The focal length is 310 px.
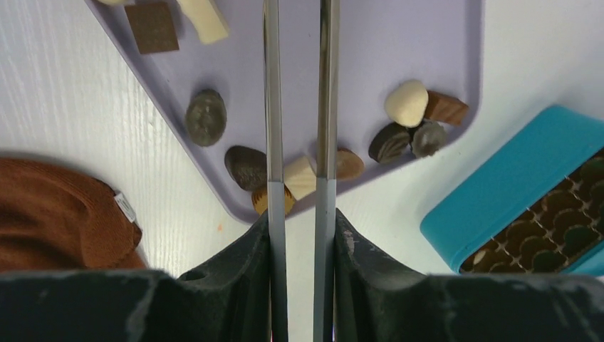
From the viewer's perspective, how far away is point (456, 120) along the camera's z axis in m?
0.244

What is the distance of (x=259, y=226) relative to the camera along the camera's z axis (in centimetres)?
11.1

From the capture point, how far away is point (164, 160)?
0.214 meters

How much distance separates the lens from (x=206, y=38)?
162 mm

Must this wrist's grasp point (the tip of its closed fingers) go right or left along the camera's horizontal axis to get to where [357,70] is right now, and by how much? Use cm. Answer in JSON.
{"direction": "right", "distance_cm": 3.7}

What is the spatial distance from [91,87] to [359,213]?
229 mm

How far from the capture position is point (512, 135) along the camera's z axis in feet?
0.970

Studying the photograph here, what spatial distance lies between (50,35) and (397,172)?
0.257m

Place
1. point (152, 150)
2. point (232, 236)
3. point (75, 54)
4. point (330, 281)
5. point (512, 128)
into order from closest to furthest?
point (330, 281) < point (75, 54) < point (152, 150) < point (232, 236) < point (512, 128)

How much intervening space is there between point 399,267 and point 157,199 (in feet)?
0.663

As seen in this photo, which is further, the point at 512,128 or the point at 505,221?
the point at 512,128

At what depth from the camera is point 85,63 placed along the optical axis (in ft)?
0.561

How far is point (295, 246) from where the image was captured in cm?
29.5

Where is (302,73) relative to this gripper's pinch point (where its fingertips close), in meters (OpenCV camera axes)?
(-0.001, -0.084, 0.057)

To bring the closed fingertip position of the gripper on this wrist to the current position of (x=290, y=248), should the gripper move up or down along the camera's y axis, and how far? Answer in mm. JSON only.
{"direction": "down", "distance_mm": 54}

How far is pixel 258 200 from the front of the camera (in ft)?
0.755

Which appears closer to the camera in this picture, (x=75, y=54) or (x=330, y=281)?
(x=330, y=281)

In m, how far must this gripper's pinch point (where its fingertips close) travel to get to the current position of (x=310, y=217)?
0.133

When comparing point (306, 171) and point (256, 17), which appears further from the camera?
point (306, 171)

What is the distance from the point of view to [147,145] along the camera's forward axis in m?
0.205

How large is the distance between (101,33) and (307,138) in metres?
0.140

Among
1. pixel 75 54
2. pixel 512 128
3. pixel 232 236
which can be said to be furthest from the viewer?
pixel 512 128

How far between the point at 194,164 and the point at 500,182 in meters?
0.272

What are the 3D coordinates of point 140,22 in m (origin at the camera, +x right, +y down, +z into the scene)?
(-0.083, -0.075, 0.153)

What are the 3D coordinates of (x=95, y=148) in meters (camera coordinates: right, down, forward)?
(-0.136, -0.015, 0.197)

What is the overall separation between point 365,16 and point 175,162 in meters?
0.162

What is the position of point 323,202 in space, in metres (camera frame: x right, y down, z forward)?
(0.006, 0.010, 0.106)
